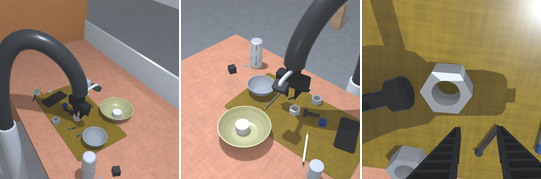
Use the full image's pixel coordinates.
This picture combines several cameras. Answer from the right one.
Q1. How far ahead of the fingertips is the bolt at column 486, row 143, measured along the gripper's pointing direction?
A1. About 4.1cm.

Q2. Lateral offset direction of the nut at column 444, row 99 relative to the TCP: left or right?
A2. Looks like left.

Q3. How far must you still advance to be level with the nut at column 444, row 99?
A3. About 3.8cm.

